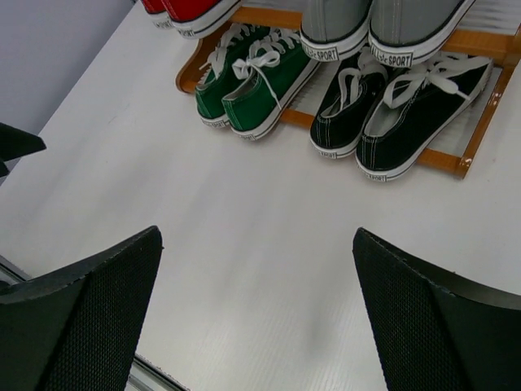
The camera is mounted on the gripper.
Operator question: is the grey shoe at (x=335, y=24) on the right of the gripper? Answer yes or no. Yes
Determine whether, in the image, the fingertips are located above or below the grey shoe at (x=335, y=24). The fingertips appear below the grey shoe at (x=335, y=24) in the image.
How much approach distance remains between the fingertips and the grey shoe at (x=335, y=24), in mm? That'd be 211 mm.
